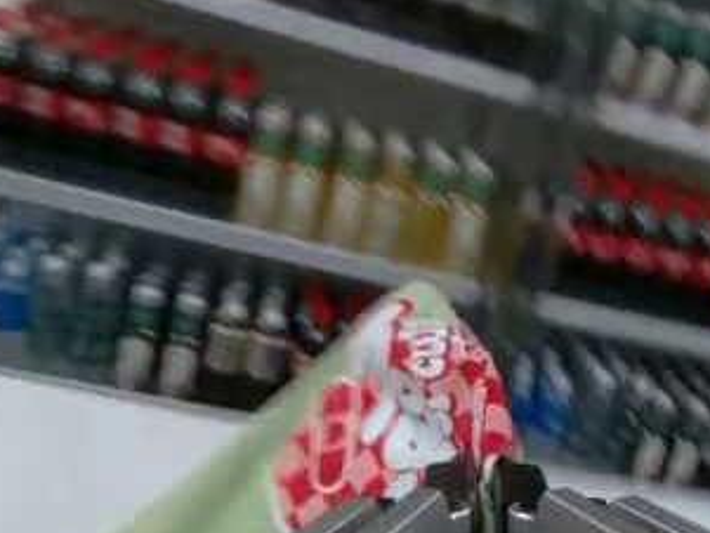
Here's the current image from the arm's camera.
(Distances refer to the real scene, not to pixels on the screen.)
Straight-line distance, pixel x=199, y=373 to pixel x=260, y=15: 62 cm.
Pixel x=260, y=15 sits 122 cm from the camera.
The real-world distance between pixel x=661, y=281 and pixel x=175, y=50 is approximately 98 cm.
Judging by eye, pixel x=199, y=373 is 141 cm from the camera.
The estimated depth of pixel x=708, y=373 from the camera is 166 cm.
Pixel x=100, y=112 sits 126 cm from the camera.
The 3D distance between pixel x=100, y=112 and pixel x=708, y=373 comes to 134 cm.
